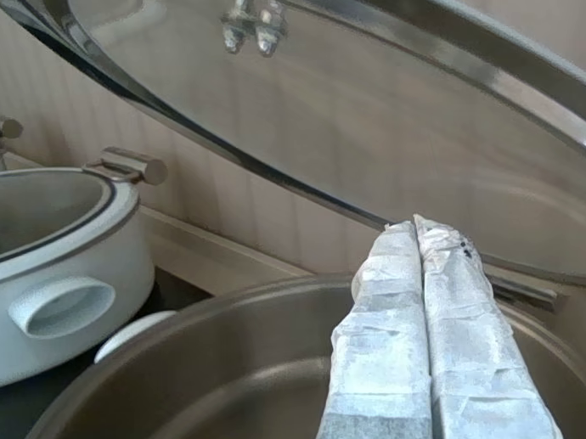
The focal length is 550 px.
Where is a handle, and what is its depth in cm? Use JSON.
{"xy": [60, 306], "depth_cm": 47.9}
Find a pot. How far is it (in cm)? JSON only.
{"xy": [185, 419], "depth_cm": 39.4}
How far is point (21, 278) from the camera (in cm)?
45.4
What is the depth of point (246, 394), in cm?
41.8
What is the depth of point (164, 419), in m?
0.383
